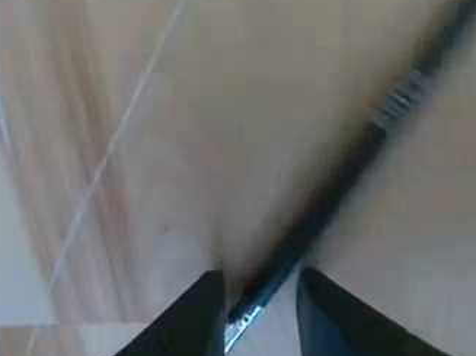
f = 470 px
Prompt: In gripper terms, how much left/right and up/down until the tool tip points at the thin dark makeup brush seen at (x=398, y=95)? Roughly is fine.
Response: right: 2 cm and up: 5 cm

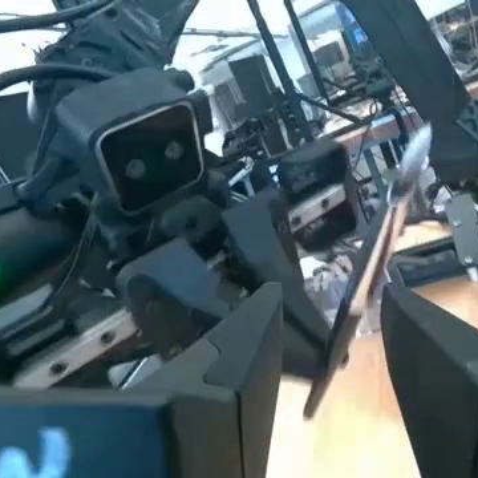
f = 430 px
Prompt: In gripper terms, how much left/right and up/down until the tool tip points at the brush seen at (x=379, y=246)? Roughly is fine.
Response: right: 2 cm and up: 0 cm

